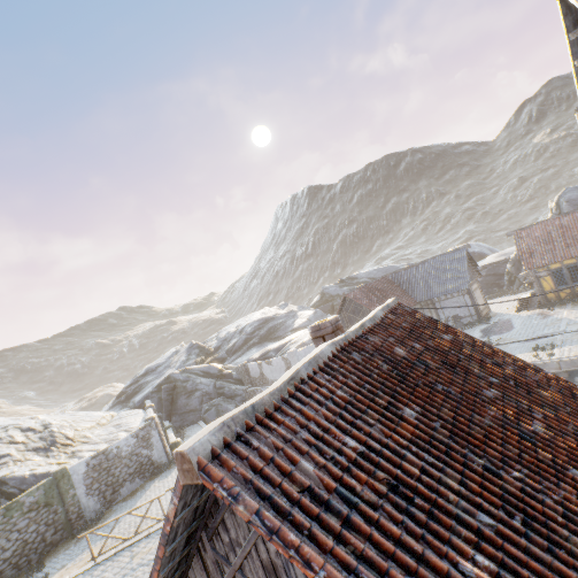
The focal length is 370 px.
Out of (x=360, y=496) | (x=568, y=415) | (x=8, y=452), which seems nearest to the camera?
(x=360, y=496)

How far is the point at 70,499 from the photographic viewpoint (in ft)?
59.6

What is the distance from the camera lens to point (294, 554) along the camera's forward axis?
9.57 ft

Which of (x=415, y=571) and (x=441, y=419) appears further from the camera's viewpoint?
(x=441, y=419)

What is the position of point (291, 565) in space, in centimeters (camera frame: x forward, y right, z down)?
(386, 2, 291)

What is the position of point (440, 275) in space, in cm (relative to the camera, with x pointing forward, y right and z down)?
(3128, 1267, -115)

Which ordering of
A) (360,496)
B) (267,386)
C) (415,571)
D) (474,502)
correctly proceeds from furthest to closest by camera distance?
(267,386), (474,502), (360,496), (415,571)

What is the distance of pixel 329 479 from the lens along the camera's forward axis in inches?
144

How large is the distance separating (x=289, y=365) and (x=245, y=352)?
13105 millimetres

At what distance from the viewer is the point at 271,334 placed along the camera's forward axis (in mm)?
44256

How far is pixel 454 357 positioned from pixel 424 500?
4328 mm

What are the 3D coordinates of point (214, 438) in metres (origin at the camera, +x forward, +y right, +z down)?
(3.62, -0.74, 1.48)

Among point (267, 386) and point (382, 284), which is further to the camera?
point (382, 284)

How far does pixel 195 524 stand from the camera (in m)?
4.24

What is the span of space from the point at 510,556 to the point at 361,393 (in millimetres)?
2301

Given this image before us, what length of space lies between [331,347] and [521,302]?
1118 inches

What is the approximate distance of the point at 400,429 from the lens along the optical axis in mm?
4877

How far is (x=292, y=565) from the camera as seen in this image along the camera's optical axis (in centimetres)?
385

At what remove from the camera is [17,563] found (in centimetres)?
1591

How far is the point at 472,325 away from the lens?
2931cm

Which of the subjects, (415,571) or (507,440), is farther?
(507,440)

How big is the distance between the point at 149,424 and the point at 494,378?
70.4 feet

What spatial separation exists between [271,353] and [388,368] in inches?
1283
